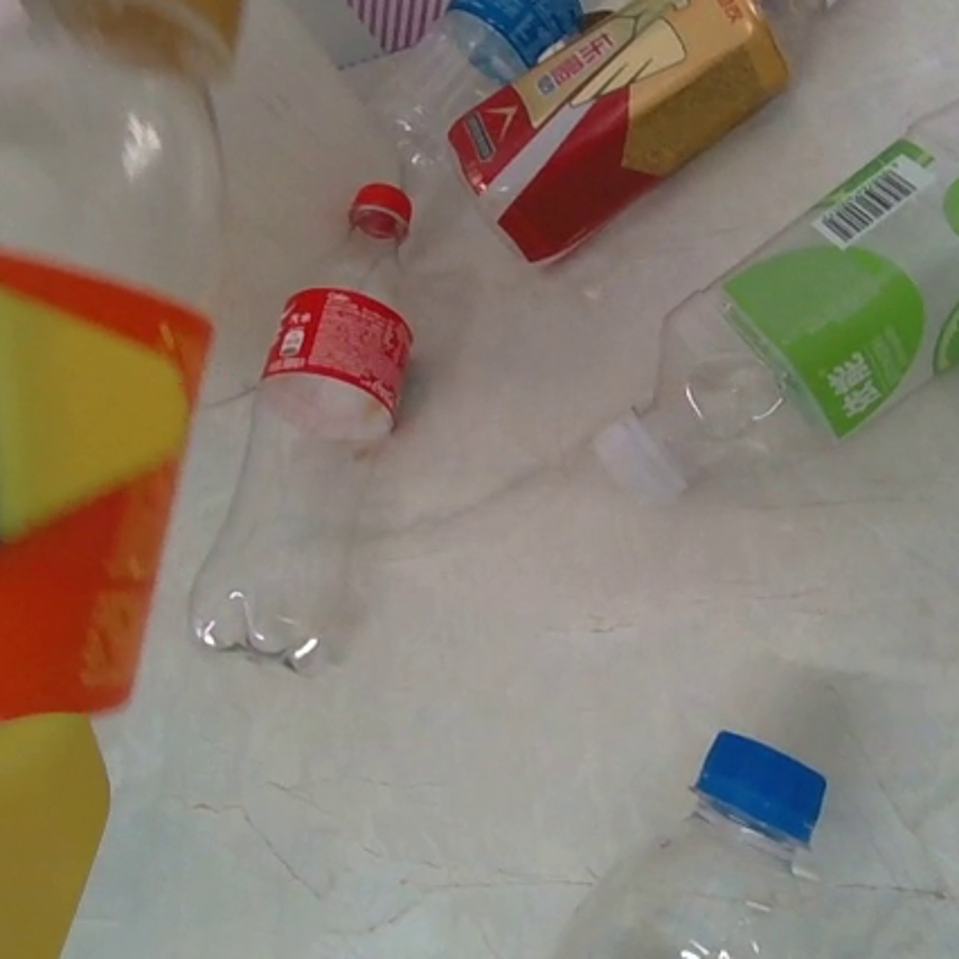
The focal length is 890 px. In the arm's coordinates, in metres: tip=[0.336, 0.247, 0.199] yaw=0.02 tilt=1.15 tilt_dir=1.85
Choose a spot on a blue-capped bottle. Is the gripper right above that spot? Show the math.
Blue-capped bottle: pixel (762, 786)
Spot straight below the gripper: (904, 925)
Error right in the picture ≈ -0.018 m
Error up in the picture ≈ 0.027 m
Picture right, in the arm's axes = (cos(yaw), sin(yaw)) = (cos(0.02), sin(0.02)) = (1.000, 0.020)
Picture up, in the arm's axes = (-sin(yaw), cos(yaw)) = (-0.020, 1.000)
Move = error right × picture right + error up × picture up = -0.018 × (1.000, 0.020) + 0.027 × (-0.020, 1.000) = (-0.019, 0.027) m
New position = tip + move = (0.336, 0.247) + (-0.019, 0.027) = (0.317, 0.274) m
Length of the move = √((-0.019)² + 0.027²) = 0.033 m
Lined up (within 0.02 m)? 0.033 ≥ 0.02, so no
